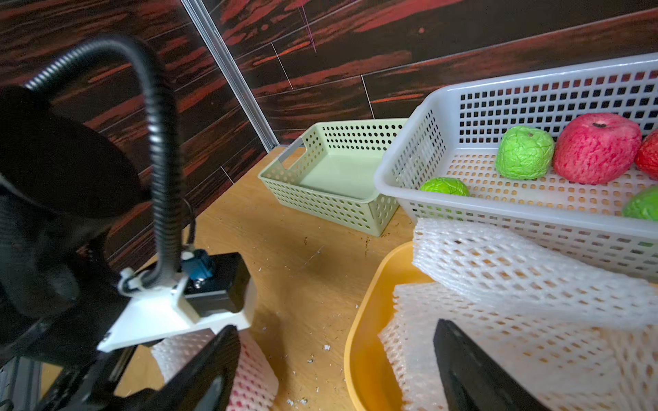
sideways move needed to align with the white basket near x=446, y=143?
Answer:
8.1in to the right
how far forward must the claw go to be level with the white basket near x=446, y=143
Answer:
~14.4in
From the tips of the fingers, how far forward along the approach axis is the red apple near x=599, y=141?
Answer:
~7.7in
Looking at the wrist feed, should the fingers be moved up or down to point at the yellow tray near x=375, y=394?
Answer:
down
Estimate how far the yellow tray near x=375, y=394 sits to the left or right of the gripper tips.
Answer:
1.4in to the right
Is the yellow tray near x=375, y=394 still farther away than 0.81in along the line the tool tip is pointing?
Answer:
yes
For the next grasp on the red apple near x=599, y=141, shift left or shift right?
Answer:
right
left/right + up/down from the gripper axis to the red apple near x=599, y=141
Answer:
11.6in to the right; 1.2in up
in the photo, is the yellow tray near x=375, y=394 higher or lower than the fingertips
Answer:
lower
